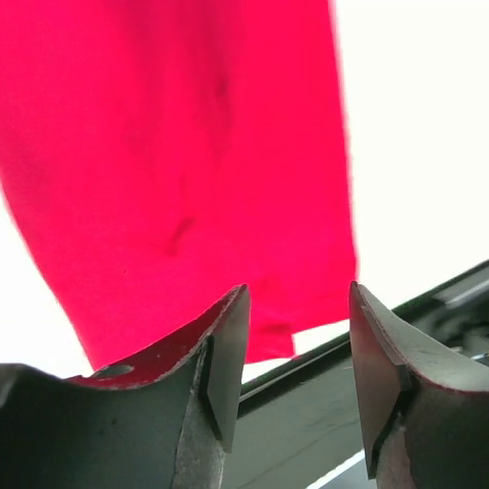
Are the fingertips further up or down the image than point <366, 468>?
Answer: Up
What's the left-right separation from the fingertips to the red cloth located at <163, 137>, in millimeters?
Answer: Left: 76 millimeters
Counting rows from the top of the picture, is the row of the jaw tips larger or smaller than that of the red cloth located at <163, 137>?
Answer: Larger
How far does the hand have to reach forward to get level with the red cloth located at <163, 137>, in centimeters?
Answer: 10.9 centimeters
